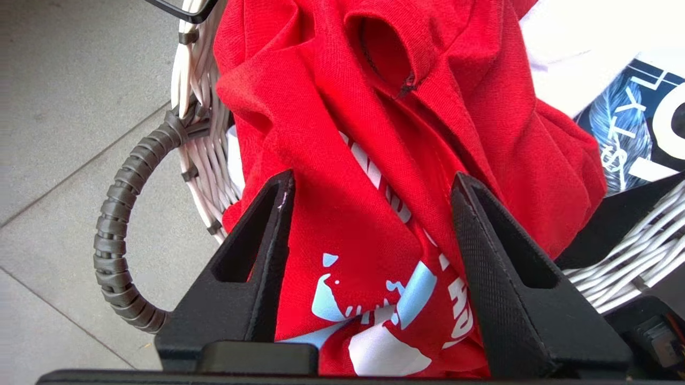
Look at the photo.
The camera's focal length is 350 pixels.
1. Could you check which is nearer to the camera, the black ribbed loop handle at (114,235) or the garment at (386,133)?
the garment
